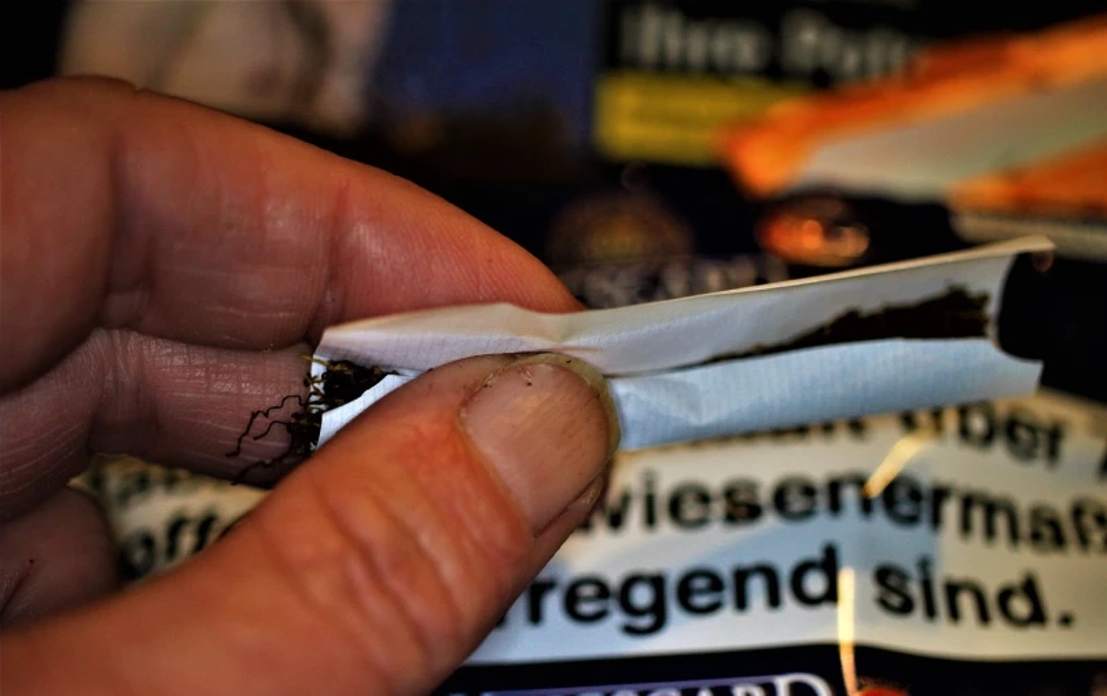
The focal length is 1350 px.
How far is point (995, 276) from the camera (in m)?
0.127
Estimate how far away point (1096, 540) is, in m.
0.148
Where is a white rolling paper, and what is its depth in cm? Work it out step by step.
Pixel: (716, 331)
Opposite edges: (320, 369), (1040, 364)
Apparent size = √((1040 − 320)² + (369 − 364)²) = 720 px
Actual size ≈ 6.8 cm
Depth = focal length × actual size / apparent size = 1350 × 6.8 / 720 = 12.8 cm
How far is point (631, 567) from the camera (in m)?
0.146
